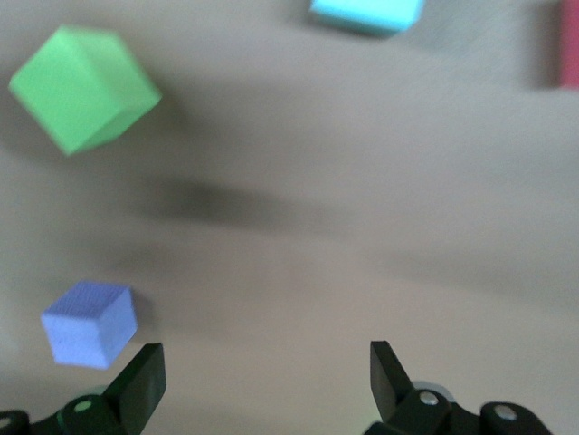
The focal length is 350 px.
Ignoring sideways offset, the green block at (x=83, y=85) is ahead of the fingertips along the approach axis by 9.2 centimetres.
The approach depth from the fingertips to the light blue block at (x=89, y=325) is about 15.5 centimetres.
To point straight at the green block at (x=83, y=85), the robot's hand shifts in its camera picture up.
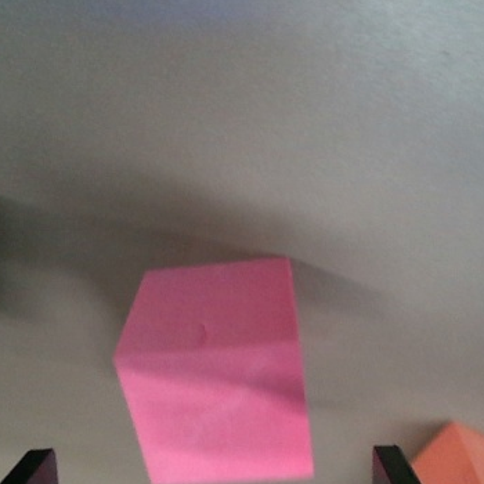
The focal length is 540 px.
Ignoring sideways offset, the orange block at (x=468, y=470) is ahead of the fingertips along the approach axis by 6.2 centimetres.
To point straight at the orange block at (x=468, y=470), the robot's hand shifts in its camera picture down.
